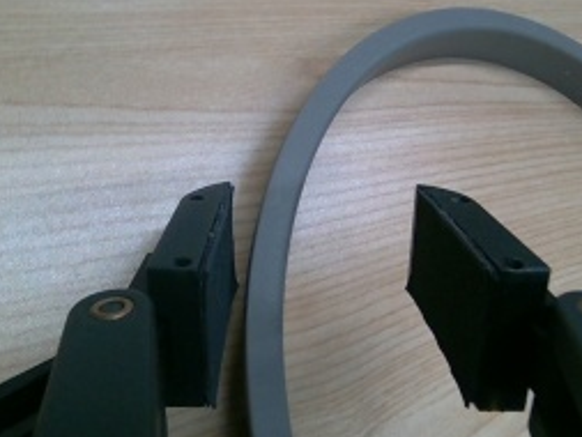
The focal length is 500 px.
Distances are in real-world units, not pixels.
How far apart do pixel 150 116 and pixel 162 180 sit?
0.62 inches

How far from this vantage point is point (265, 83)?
0.131 meters

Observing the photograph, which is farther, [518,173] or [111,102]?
[518,173]

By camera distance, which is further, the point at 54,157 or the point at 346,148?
the point at 346,148

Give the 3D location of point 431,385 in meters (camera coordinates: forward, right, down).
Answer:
(0.127, 0.035, 0.042)

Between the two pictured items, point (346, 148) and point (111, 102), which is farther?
point (346, 148)

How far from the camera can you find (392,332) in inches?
4.97

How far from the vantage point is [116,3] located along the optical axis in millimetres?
118

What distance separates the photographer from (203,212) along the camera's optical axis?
0.276ft

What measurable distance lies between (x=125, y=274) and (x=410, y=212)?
78 millimetres

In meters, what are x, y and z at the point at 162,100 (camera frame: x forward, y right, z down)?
(0.117, -0.030, -0.028)

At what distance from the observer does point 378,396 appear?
0.120 m

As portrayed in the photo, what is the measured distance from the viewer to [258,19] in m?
0.136

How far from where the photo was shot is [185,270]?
6.9 centimetres

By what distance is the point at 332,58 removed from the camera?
14.3 cm

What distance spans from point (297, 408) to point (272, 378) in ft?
0.100

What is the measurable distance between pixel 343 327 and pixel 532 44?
119 millimetres
